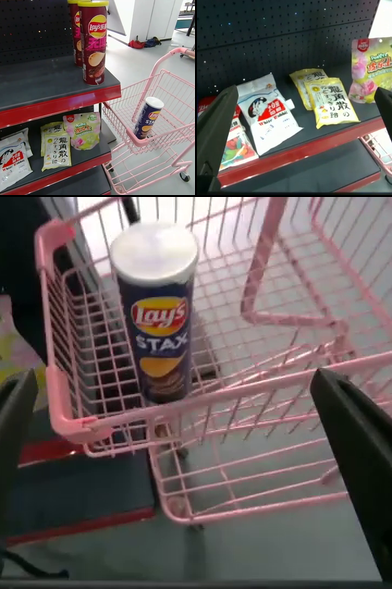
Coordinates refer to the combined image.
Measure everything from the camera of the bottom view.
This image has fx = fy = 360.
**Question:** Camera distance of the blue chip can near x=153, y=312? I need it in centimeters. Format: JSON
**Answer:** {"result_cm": 29.2}

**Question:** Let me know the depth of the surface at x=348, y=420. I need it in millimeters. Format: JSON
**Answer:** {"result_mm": 106}

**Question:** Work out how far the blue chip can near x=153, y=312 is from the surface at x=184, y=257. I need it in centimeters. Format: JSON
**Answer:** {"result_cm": 5.0}

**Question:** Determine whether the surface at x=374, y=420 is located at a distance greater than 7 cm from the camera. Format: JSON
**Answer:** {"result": true}

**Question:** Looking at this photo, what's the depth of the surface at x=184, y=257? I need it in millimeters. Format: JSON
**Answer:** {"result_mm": 269}

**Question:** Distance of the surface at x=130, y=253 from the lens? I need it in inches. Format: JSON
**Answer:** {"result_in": 10.6}

